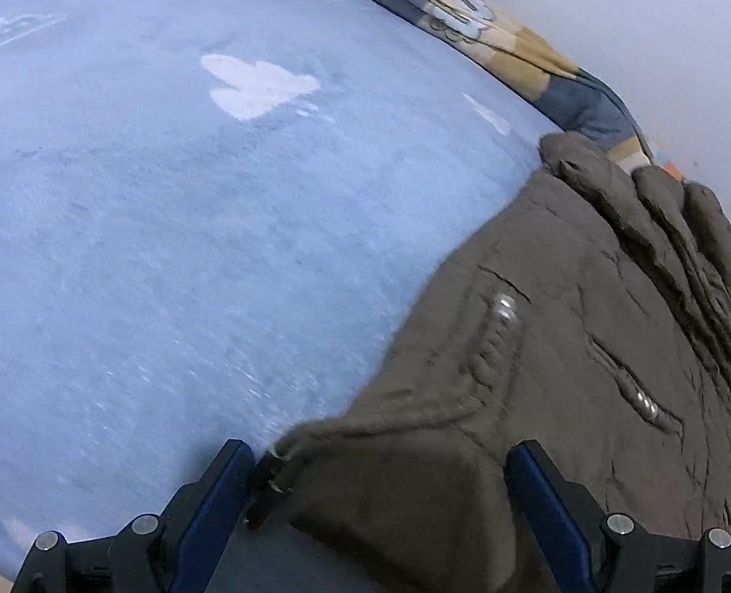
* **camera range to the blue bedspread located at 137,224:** 0.132 m
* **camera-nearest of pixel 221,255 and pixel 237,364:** Pixel 237,364
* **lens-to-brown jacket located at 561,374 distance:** 0.141 m
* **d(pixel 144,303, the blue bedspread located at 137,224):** 0.038 m
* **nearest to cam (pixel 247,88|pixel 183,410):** Pixel 183,410
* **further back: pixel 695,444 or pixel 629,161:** Pixel 629,161
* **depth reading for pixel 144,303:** 0.116 m
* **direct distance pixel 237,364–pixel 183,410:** 0.024 m
